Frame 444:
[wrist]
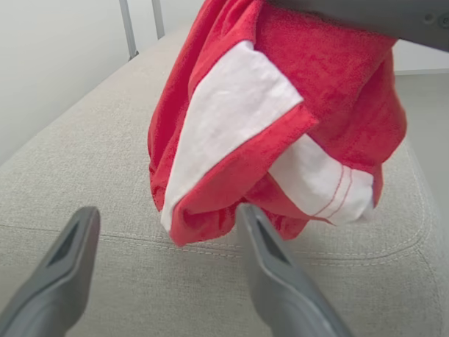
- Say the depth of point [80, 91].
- around 1.132 m
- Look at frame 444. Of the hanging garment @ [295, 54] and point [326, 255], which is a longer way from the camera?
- point [326, 255]
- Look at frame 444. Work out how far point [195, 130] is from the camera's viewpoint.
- around 0.166 m
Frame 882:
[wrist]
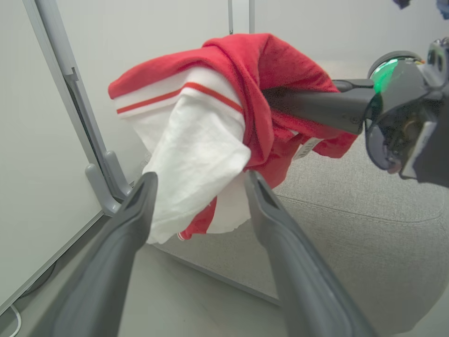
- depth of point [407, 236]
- around 0.292 m
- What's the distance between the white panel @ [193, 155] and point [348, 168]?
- around 0.301 m
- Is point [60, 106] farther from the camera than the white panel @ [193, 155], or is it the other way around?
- point [60, 106]
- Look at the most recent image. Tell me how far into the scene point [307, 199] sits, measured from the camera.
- around 0.335 m
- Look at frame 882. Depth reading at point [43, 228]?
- around 0.547 m
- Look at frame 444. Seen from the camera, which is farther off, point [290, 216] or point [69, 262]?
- point [290, 216]
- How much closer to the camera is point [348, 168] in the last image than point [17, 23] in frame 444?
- 0.493 m
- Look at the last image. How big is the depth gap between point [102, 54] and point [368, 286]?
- around 0.297 m
